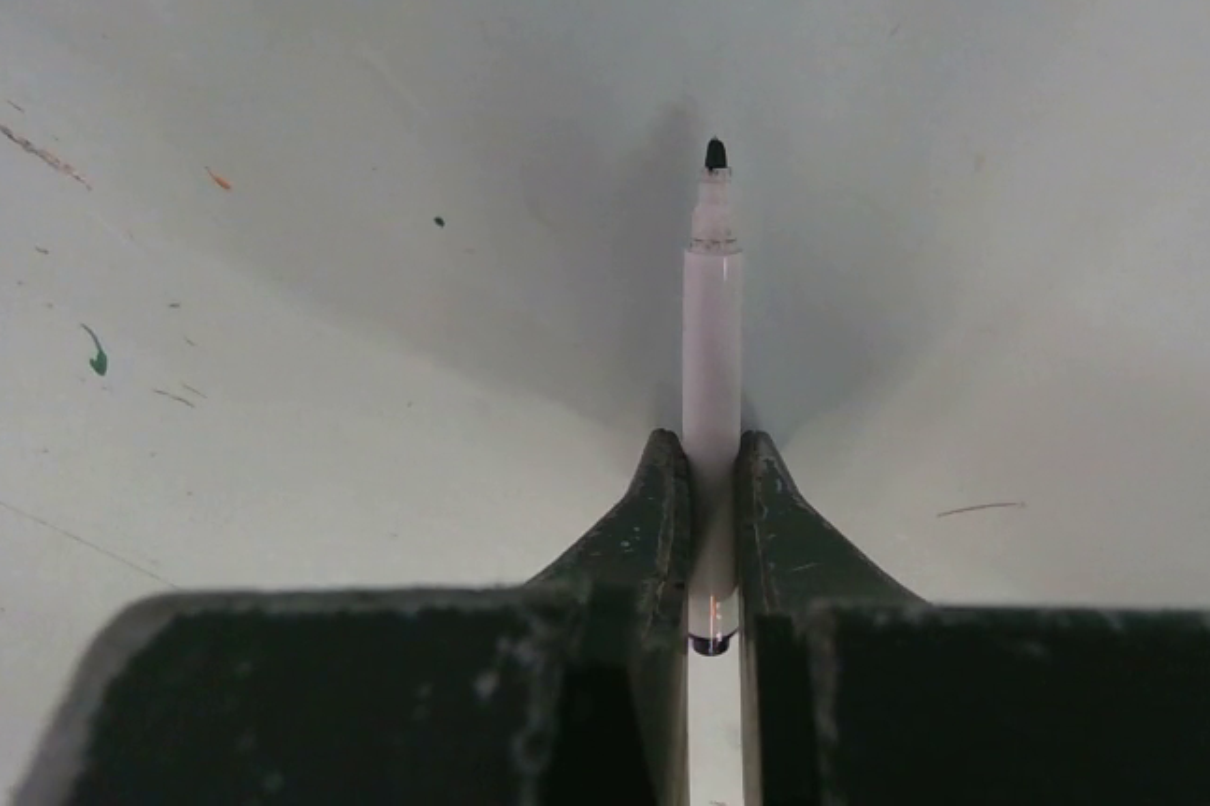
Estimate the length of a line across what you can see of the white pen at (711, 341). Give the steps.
True size ≈ 8.5 cm
Edge pixels: (708, 655), (714, 139)
Size in pixels = √((714 - 708)² + (655 - 139)²) = 516 px
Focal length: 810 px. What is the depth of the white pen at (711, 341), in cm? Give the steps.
Distance from the camera = focal length · true size / size in pixels = 810 · 8.5 / 516 = 13.3 cm
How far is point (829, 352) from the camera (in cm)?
13.7
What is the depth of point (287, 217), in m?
0.15
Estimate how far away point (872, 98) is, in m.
0.12
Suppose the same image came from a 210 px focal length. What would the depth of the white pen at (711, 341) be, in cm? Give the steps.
Distance from the camera = focal length · true size / size in pixels = 210 · 8.5 / 516 = 3.5 cm
